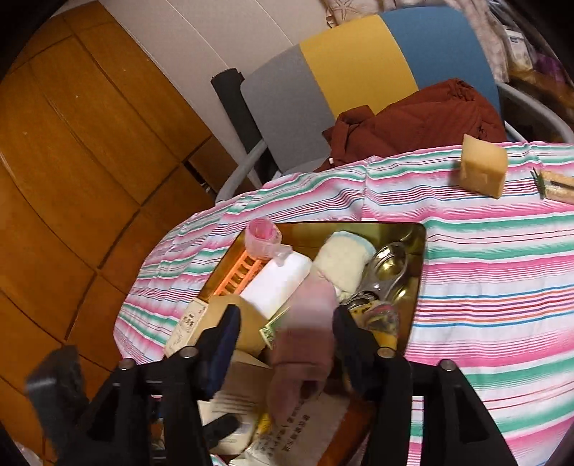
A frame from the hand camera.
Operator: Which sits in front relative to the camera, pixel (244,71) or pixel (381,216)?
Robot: Pixel (381,216), I think.
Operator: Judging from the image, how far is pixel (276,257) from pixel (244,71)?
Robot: They're about 1.176 m apart.
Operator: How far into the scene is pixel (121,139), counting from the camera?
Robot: I'd say 0.788 m.
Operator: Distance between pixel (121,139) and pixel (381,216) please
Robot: About 1.216 m, straight-line.
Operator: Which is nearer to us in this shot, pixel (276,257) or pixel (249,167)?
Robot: Pixel (276,257) sits closer.
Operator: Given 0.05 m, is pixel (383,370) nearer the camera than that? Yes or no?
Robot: No.
